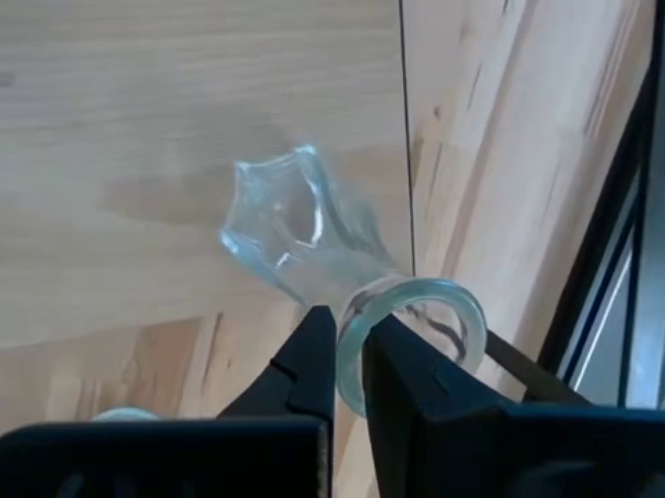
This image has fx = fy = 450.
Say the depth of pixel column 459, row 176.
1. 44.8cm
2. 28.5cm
2
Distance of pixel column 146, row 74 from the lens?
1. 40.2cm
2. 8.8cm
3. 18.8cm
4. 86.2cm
3
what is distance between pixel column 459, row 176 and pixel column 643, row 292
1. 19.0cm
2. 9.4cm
1
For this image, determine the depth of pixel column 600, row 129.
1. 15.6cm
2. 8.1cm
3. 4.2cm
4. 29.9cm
4
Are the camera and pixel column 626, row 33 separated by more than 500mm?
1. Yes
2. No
2
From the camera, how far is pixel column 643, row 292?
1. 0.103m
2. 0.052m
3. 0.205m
1
